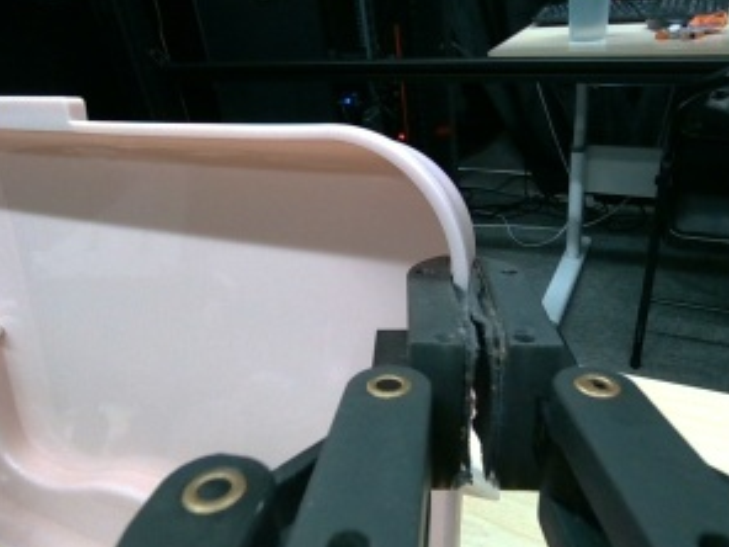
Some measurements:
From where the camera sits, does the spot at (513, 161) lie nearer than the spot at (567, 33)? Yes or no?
No
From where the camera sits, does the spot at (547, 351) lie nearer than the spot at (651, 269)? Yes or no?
Yes
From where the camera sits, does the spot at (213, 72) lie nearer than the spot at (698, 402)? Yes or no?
No
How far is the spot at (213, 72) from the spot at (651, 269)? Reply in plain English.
1.11m
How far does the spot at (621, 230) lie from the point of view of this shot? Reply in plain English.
1.79m.
